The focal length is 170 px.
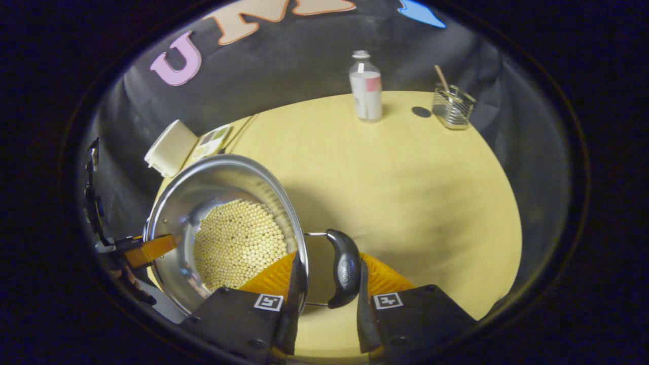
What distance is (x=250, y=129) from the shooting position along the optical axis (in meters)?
0.445

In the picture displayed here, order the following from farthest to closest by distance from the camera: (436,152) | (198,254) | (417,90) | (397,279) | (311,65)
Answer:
1. (417,90)
2. (311,65)
3. (436,152)
4. (198,254)
5. (397,279)

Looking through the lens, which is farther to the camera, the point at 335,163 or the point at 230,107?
the point at 230,107

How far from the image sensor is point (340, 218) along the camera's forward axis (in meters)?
0.248

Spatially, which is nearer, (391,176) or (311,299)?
(311,299)

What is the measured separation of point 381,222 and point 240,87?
1.859 feet

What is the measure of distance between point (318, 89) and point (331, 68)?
9.4 centimetres

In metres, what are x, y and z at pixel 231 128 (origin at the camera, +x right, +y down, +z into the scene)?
(-0.340, -0.243, 0.481)

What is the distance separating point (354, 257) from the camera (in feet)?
0.367

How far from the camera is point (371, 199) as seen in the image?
0.252m

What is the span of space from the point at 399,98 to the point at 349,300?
536 millimetres

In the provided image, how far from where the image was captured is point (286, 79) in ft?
1.225

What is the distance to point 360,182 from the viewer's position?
27.3 centimetres

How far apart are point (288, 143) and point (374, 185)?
23.4 centimetres

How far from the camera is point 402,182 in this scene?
25.3cm

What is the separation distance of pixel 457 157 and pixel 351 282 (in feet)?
1.087

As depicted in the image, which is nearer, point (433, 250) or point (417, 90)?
point (433, 250)

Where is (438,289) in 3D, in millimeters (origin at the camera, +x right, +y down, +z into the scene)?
(63, 65, 56)

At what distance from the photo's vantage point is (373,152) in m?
0.300

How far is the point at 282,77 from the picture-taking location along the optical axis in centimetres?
36.4

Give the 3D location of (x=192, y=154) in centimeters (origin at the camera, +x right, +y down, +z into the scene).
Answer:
(-47.8, -13.1, 42.9)

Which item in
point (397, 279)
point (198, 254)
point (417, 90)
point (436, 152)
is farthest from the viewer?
point (417, 90)

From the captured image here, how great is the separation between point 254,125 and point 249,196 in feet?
1.191
